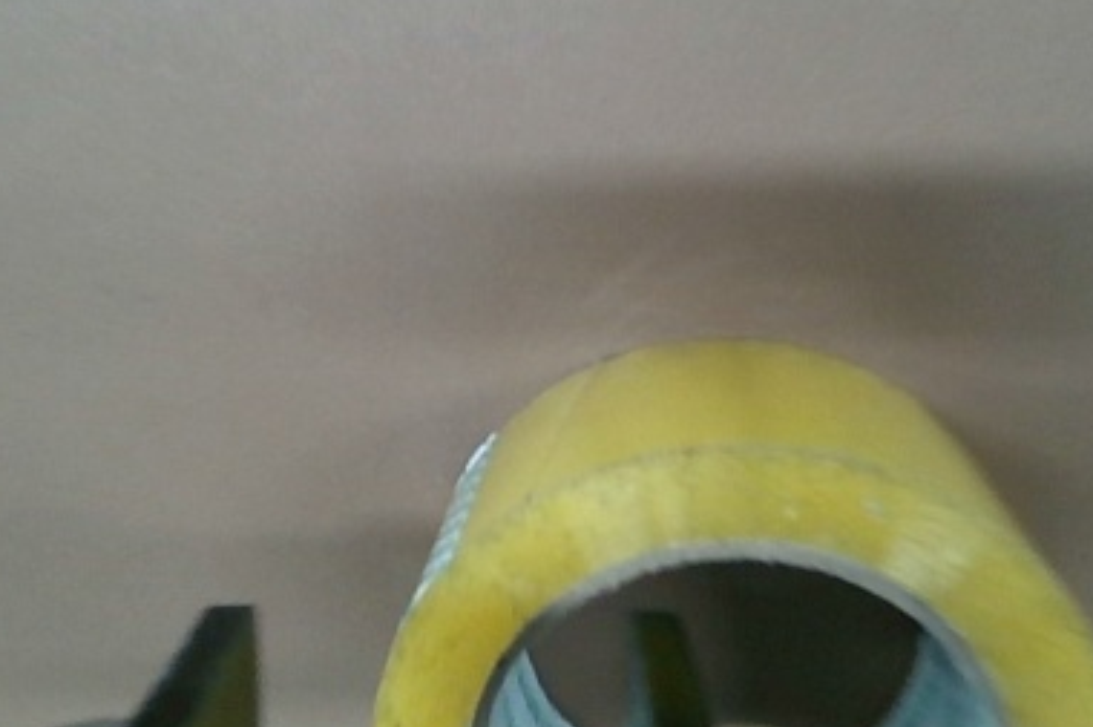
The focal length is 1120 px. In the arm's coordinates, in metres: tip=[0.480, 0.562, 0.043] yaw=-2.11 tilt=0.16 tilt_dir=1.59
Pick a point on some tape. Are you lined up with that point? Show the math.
Tape: pixel (743, 521)
Where the gripper would land: (448, 670)
Error right in the picture ≈ 0.041 m
Error up in the picture ≈ 0.030 m
Picture right, in the arm's axes = (cos(yaw), sin(yaw)) = (cos(-2.11), sin(-2.11)) = (-0.513, -0.858)
Picture up, in the arm's axes = (-sin(yaw), cos(yaw)) = (0.858, -0.513)
Move = error right × picture right + error up × picture up = 0.041 × (-0.513, -0.858) + 0.030 × (0.858, -0.513) = (0.005, -0.051) m
New position = tip + move = (0.480, 0.562) + (0.005, -0.051) = (0.485, 0.511) m
Distance to move = √(0.005² + (-0.051)²) = 0.051 m
Lined up (within 0.02 m)? 0.051 ≥ 0.02, so no
